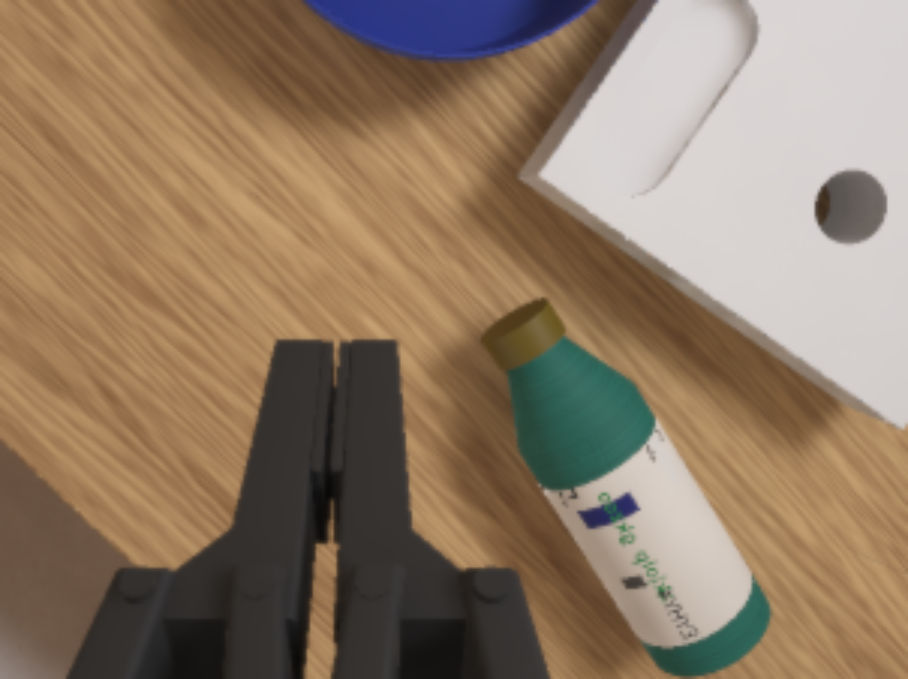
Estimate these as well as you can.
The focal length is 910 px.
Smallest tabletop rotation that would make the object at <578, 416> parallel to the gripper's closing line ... 57°
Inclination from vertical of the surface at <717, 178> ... 90°
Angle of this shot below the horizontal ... 78°
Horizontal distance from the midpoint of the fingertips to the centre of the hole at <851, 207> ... 7 inches
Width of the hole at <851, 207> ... 1 inch
